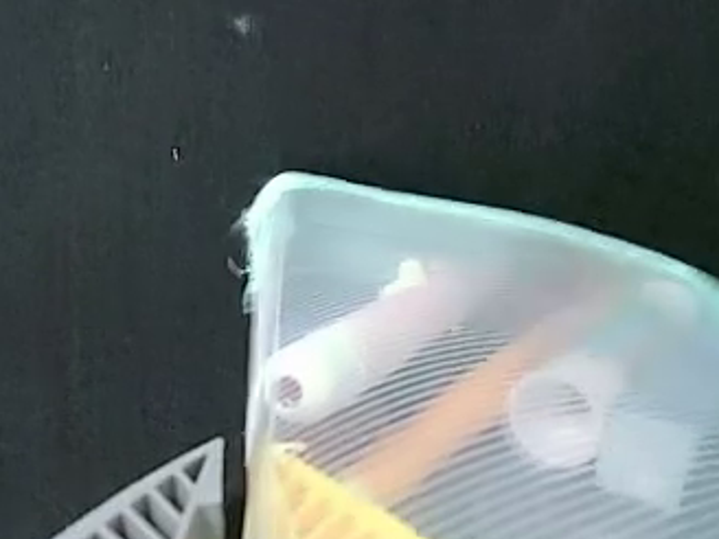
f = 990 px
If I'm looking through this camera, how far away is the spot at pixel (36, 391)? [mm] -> 274 millimetres
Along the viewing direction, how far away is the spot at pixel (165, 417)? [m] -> 0.275 metres
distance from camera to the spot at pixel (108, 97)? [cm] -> 28.7 centimetres
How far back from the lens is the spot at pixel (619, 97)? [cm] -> 29.7 centimetres
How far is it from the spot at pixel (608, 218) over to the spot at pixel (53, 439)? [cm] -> 16.9 centimetres
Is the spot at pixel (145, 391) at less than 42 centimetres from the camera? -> yep
